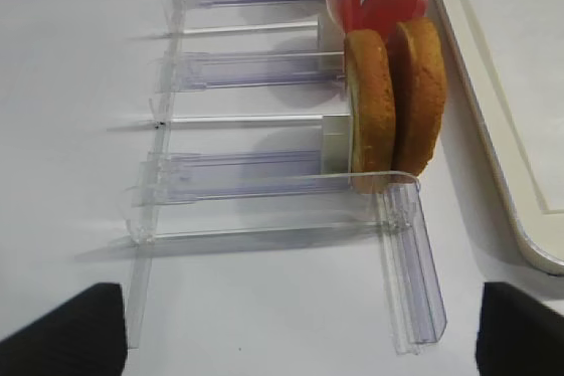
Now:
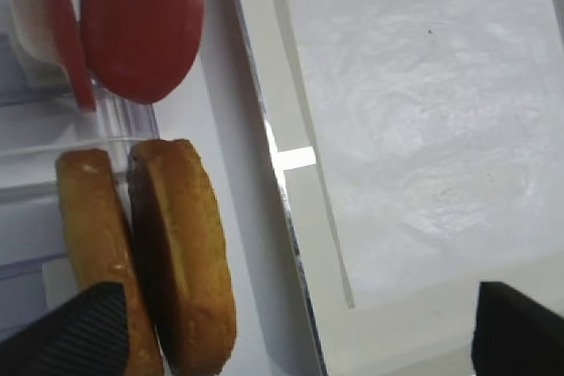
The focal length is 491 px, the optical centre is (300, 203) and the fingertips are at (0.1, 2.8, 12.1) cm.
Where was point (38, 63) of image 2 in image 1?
[333, 25]
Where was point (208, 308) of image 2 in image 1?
[429, 69]
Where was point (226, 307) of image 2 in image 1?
[439, 73]
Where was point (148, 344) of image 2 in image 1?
[388, 94]
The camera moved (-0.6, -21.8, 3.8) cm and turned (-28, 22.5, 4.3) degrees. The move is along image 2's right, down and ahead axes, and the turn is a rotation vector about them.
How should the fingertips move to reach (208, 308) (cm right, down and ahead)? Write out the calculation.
Same point in image 1: (429, 69)
Lens distortion: small
With the camera's turn undone = (429, 69) rotated by (28, -22.5, -4.3) degrees = (213, -258)
Parallax in y = -258 - 308 = -566 px
Pixels from centre = -258 - 203 = -461 px
Depth = (focal length · move down - pixels from centre · move ahead) / parallax = (491 · (-21.8) - (-461) · 3.8) / (-566) = (-10703.8 - (-1751.8)) / (-566) = -8952 / (-566) = 15.8 cm
Right of the camera = (x - centre x) · depth / focal length = (208 - 300) · 15.8 / 491 = -3.0 cm
Down from the camera = (y - centre y) · depth / focal length = (308 - 203) · 15.8 / 491 = 3.4 cm
Offset = (right, down, depth) - fingertips = (-3.0, 3.4, 15.8) - (0.1, 2.8, 12.1) = (-3.1, 0.6, 3.7) cm
Would the fingertips close on that exact spot? no
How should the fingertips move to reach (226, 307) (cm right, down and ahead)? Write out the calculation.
Same point in image 1: (439, 73)
Lens distortion: small
With the camera's turn undone = (439, 73) rotated by (28, -22.5, -4.3) degrees = (226, -249)
Parallax in y = -249 - 307 = -556 px
Pixels from centre = -249 - 203 = -452 px
Depth = (focal length · move down - pixels from centre · move ahead) / parallax = (491 · (-21.8) - (-452) · 3.8) / (-556) = (-10703.8 - (-1717.6)) / (-556) = -8986.2 / (-556) = 16.2 cm
Right of the camera = (x - centre x) · depth / focal length = (226 - 300) · 16.2 / 491 = -2.4 cm
Down from the camera = (y - centre y) · depth / focal length = (307 - 203) · 16.2 / 491 = 3.4 cm
Offset = (right, down, depth) - fingertips = (-2.4, 3.4, 16.2) - (0.1, 2.8, 12.1) = (-2.5, 0.6, 4.1) cm
Would the fingertips close on that exact spot? no
